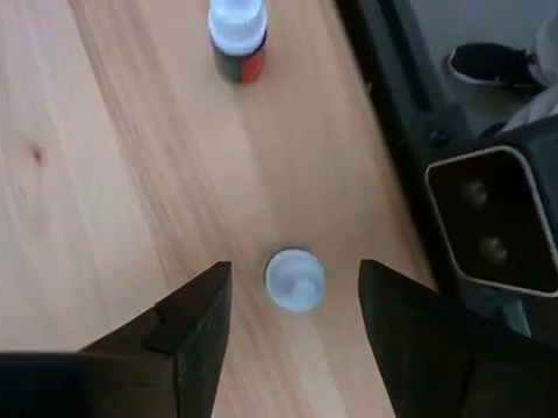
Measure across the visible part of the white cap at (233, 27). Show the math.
Real size ≈ 1.7 cm
Endpoints: (209, 27), (265, 27)
Size in pixels = 265 - 209 = 56 px
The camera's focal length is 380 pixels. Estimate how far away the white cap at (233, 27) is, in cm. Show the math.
Distance from the camera = focal length × real size / size in pixels = 380 × 1.7 / 56 = 11.5 cm
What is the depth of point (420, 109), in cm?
14.0
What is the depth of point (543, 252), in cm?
9.3
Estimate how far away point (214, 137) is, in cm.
14.3
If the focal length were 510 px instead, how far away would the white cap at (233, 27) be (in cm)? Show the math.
Distance from the camera = focal length × real size / size in pixels = 510 × 1.7 / 56 = 15.5 cm
